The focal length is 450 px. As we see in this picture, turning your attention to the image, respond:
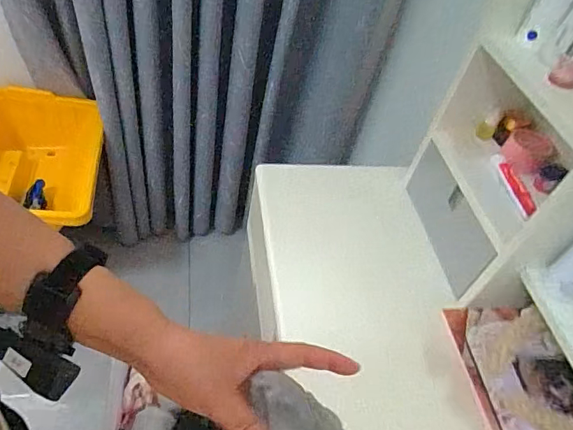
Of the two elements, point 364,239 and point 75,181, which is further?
point 75,181

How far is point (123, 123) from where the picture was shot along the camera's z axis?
1.180 meters

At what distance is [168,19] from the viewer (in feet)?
3.148

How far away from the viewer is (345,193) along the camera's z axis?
81.0 cm

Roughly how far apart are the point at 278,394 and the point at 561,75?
46.5cm

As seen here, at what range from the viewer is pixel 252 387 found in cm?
31.4

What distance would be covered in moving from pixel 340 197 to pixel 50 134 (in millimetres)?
817

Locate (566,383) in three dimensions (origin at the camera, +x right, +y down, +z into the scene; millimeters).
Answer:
(317, 191, 587)

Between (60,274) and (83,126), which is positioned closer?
(60,274)

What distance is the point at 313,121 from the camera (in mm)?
1308

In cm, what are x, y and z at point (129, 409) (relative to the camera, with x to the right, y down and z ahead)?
(-19.6, 24.0, 54.9)

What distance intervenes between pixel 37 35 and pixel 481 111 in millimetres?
946

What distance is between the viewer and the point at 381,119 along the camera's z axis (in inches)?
52.89

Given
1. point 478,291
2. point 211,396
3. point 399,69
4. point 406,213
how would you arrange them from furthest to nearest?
1. point 399,69
2. point 406,213
3. point 478,291
4. point 211,396

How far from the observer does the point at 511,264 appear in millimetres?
598

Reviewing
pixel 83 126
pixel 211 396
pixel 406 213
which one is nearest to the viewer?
pixel 211 396

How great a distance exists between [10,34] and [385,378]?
1.054 metres

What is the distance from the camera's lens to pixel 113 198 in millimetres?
1350

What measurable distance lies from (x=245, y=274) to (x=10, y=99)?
848 mm

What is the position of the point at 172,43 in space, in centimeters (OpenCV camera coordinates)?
(-27.0, -40.6, 100.0)

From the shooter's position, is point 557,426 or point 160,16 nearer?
point 557,426

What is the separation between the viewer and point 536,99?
0.517 metres

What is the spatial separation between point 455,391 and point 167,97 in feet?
2.923
